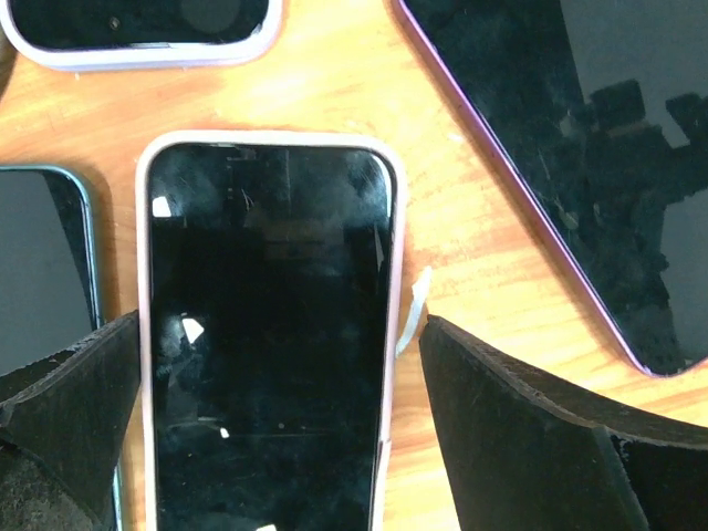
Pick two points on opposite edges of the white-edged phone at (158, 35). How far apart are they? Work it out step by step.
Physical size ≈ 7.2 cm
Edge pixels: (7, 35), (277, 35)
Apparent size = 277 - 7 = 270 px
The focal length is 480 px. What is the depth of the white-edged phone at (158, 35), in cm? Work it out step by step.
Distance from the camera = focal length × physical size / apparent size = 480 × 7.2 / 270 = 12.8 cm
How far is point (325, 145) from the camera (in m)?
0.131
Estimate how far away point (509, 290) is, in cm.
14.9
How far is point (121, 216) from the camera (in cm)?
14.6
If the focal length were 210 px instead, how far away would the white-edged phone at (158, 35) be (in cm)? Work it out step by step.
Distance from the camera = focal length × physical size / apparent size = 210 × 7.2 / 270 = 5.6 cm
